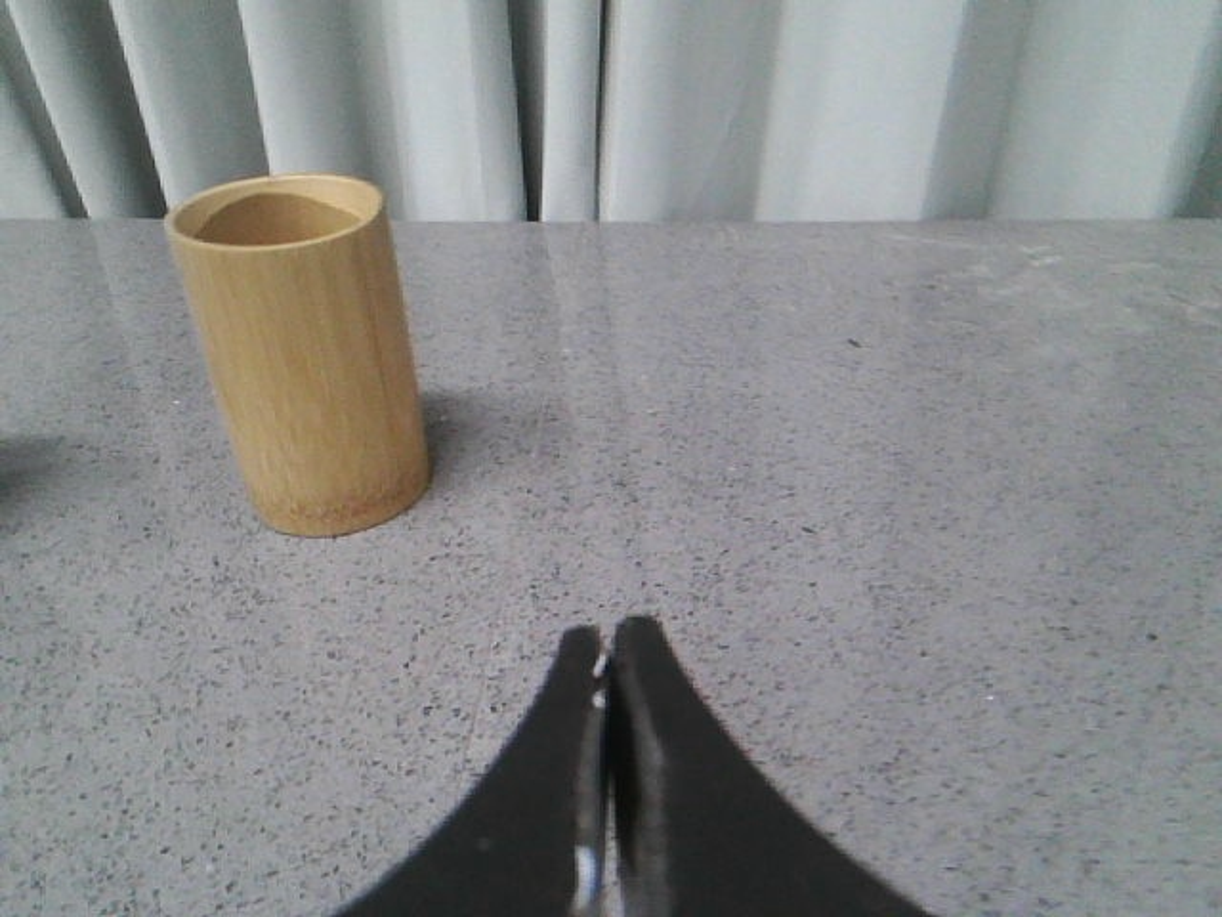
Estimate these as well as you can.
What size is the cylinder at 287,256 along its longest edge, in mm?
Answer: 148 mm
